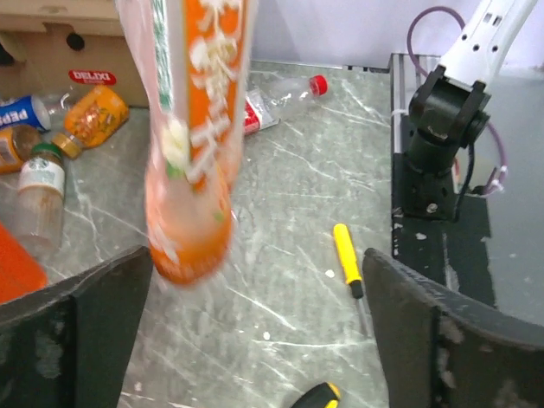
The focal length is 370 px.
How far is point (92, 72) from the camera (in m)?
0.579
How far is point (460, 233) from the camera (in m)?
0.477
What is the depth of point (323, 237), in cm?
48.4
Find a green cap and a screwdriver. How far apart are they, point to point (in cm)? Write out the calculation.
Green cap: at (44, 146), depth ≈ 53.2 cm
Screwdriver: at (342, 238), depth ≈ 46.3 cm
Gap in the image plane ≈ 43.2 cm
Depth gap = 53.2 - 46.3 = 6.9 cm
Total distance = sqrt(gap in the image plane^2 + depth gap^2) = sqrt(43.2^2 + 6.9^2) = 43.7 cm
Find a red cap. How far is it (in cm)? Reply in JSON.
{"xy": [319, 86], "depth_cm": 61.5}
